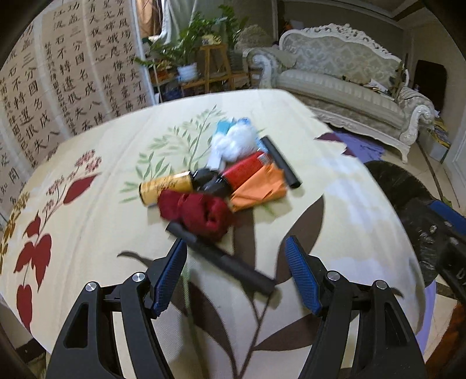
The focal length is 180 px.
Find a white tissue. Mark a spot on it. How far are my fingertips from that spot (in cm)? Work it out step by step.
Where the fingertips would meet: pixel (235, 242), depth ≈ 13.1 cm
White tissue: pixel (236, 145), depth ≈ 17.0 cm
Forward = object depth - fingertip depth = 17.0 - 13.1 = 3.9 cm
Right of the fingertips ≈ 0.2 cm
Down from the fingertips ≈ -8.4 cm
Distance = sqrt(forward^2 + right^2 + down^2) = sqrt(3.9^2 + 0.2^2 + (-8.4)^2) = 9.3 cm
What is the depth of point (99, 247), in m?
0.13
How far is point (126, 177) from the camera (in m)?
0.20
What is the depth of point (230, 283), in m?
0.11
